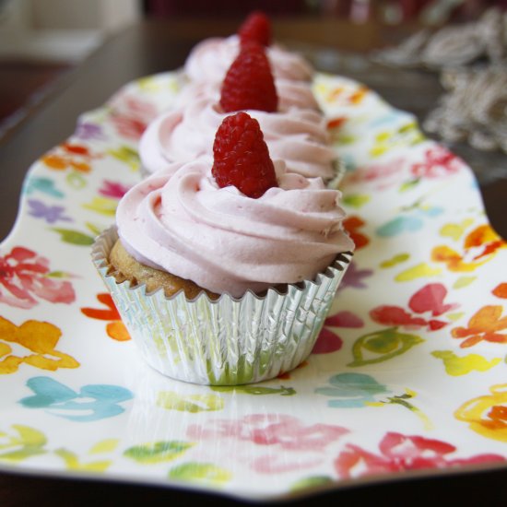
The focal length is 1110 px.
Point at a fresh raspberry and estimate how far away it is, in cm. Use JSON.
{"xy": [242, 156], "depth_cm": 29.8}
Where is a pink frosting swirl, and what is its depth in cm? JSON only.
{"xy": [232, 229], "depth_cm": 28.9}
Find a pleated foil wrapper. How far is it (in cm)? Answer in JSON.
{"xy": [223, 324], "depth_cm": 29.2}
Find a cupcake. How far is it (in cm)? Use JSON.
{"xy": [225, 263], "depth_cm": 28.7}
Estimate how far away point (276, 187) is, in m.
0.305
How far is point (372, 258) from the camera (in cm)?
37.3
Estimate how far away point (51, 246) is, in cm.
34.4
